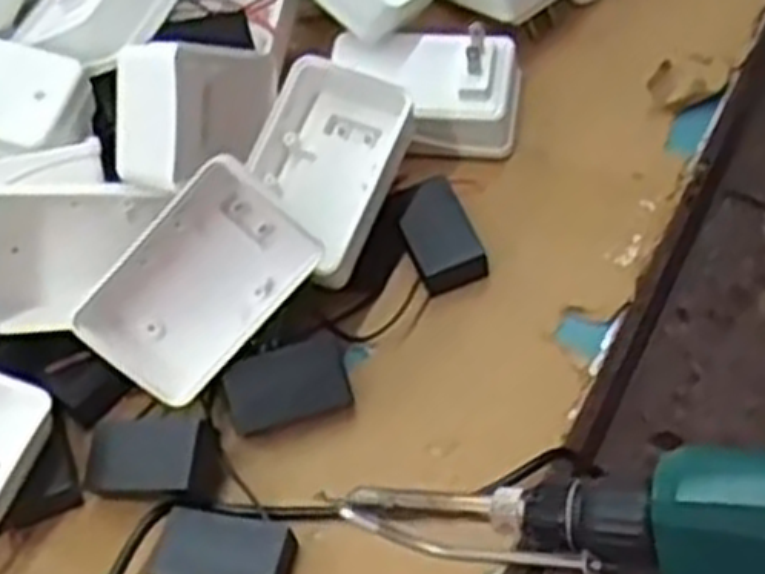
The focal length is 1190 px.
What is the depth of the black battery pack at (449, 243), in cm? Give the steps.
Opposite edges: (419, 184), (467, 284)
Actual size ≈ 4.8 cm
Apparent size = √((467 − 419)² + (284 − 184)²) = 111 px
Depth = focal length × actual size / apparent size = 1190 × 4.8 / 111 = 51.5 cm
